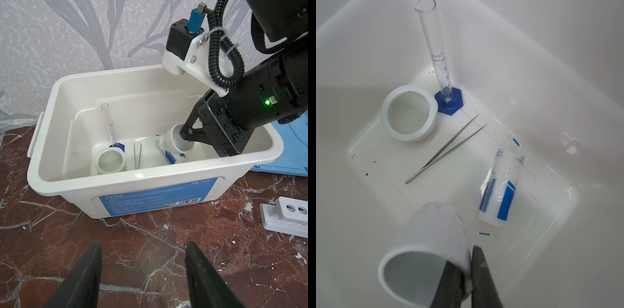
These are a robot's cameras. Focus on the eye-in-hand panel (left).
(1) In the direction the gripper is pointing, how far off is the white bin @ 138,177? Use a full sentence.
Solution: The forward offset of the white bin @ 138,177 from the gripper's fingertips along the approach axis is 108 millimetres.
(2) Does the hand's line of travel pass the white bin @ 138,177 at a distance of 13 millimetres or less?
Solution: no
